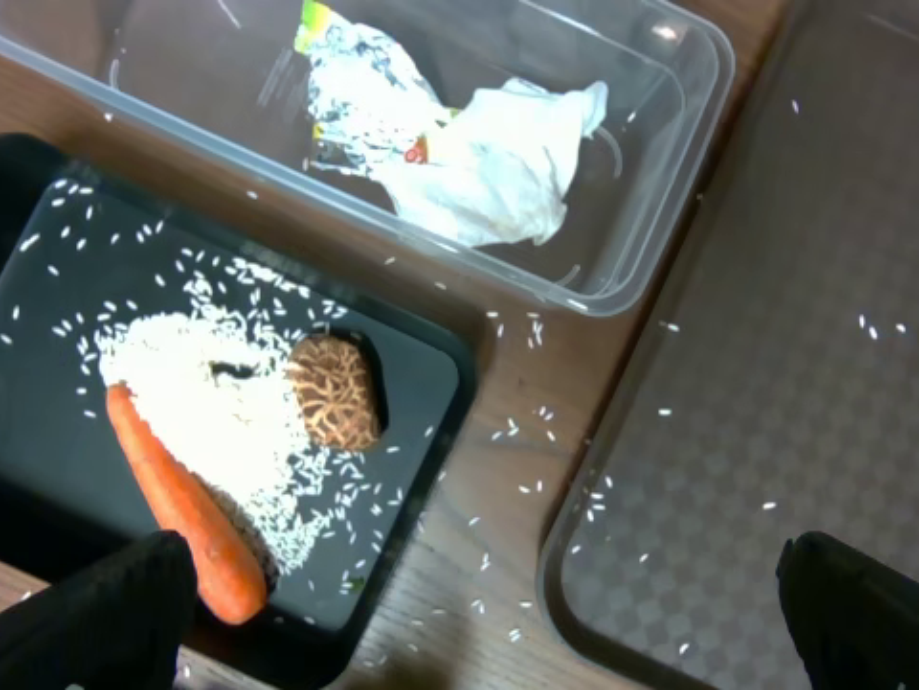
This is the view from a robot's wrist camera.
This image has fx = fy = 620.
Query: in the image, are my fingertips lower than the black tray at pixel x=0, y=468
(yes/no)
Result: yes
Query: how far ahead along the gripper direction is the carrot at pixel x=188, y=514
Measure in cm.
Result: 17.0
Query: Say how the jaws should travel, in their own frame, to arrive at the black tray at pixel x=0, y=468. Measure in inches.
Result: left by 10.4, down by 5.2 and forward by 7.7
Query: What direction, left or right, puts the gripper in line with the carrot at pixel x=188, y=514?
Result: left
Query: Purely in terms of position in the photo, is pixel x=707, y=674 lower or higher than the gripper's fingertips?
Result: lower
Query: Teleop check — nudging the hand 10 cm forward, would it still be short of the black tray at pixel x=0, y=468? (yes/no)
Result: yes
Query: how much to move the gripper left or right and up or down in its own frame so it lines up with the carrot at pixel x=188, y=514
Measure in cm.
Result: left by 15.2 and down by 14.0
